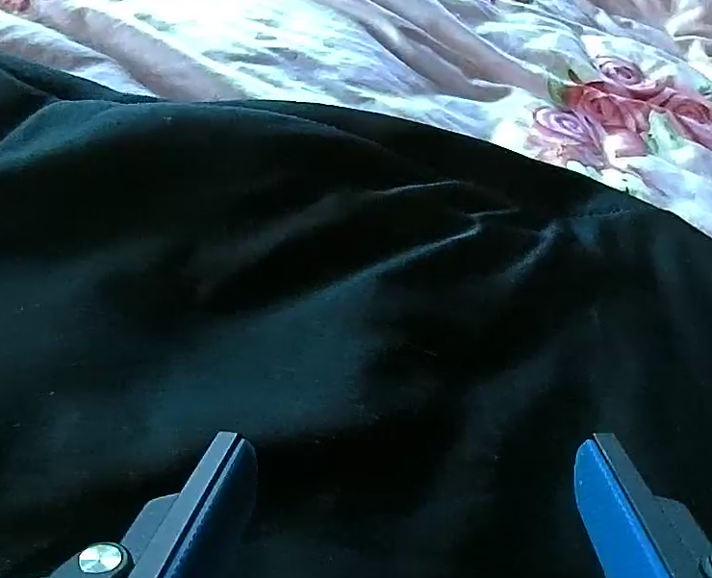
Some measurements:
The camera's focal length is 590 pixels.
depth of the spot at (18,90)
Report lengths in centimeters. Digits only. 17.2
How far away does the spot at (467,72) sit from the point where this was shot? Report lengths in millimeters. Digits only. 337
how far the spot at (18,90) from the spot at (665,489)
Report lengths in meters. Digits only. 0.238
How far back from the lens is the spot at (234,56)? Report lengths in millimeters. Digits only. 254
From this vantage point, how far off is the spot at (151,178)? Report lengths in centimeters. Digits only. 16.2
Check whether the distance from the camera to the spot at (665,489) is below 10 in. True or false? True
